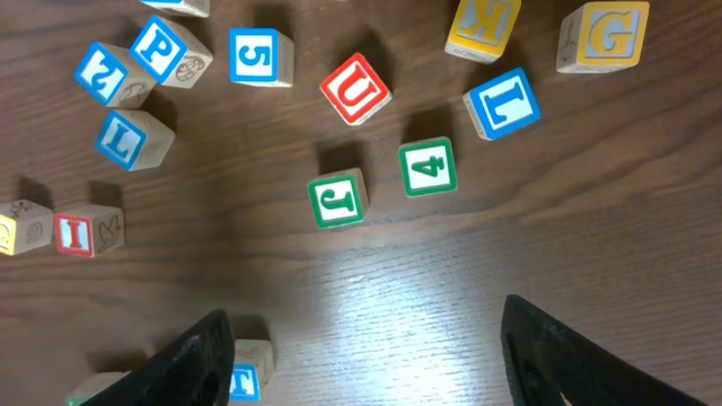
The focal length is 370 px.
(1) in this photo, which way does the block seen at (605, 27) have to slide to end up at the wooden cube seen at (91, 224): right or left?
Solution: left
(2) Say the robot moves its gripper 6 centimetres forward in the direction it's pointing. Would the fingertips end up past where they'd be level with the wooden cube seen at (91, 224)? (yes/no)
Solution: no
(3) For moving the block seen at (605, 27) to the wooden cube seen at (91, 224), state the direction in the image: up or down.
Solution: down
